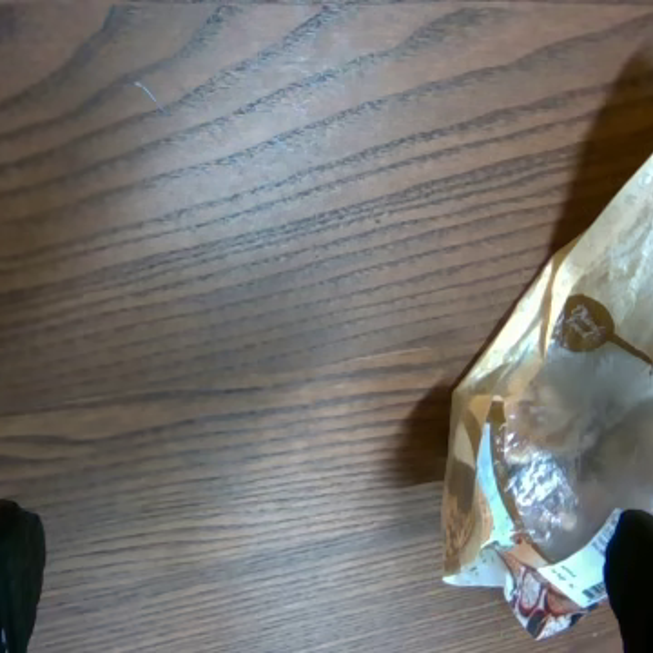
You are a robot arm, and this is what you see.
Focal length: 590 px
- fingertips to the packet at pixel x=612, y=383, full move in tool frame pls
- Right: 115mm / down: 48mm / forward: 125mm
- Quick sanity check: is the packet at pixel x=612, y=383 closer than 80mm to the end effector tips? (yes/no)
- No
